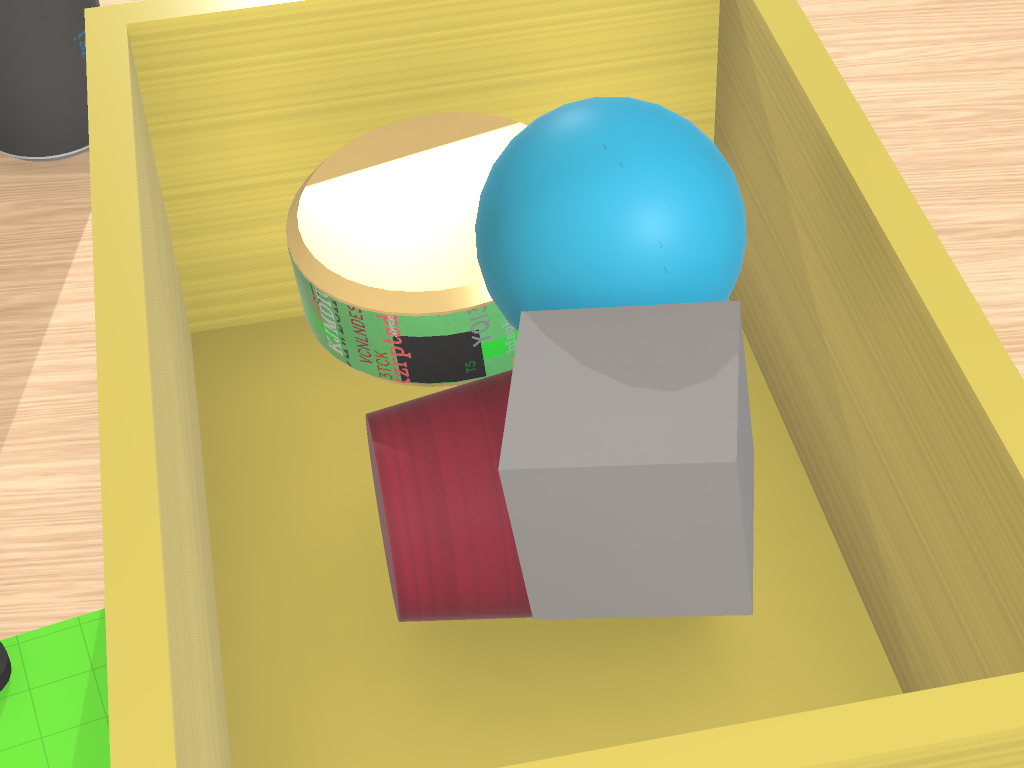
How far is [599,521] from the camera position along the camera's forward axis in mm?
396

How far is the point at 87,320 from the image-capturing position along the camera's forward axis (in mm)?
620

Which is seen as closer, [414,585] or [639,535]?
[639,535]

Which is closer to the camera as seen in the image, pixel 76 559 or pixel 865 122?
pixel 865 122

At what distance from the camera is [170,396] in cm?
46.7

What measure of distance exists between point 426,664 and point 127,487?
0.136 m

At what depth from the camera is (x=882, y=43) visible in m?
0.727

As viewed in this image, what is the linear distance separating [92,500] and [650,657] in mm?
179

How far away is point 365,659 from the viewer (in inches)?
19.70

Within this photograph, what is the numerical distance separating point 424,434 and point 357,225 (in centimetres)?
6.8

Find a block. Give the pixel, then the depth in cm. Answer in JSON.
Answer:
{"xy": [631, 462], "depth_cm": 38.3}

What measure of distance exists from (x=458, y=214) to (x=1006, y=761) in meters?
0.222

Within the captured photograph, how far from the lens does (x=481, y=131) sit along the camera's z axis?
0.522m

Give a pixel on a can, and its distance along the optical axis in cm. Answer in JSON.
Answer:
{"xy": [403, 252], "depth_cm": 48.8}

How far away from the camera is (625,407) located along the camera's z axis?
0.395 meters

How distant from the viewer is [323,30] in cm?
54.0

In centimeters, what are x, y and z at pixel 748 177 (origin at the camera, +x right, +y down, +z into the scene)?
(7.2, -6.3, 55.8)

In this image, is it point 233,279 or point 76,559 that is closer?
point 76,559

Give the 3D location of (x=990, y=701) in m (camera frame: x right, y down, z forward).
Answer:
(0.088, 0.058, 0.337)
